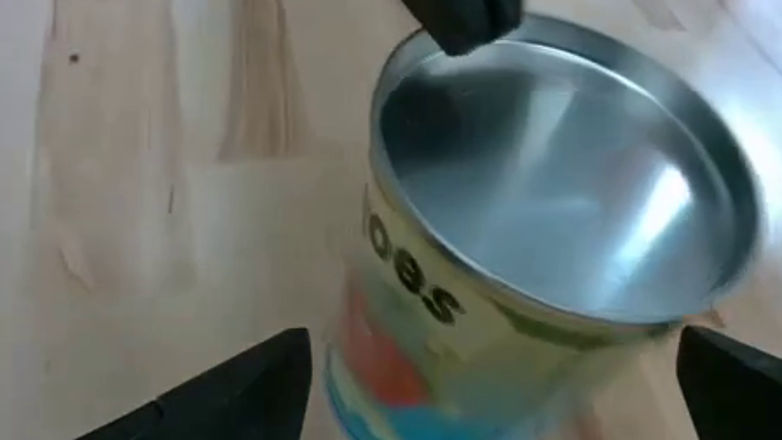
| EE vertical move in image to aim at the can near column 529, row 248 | up |
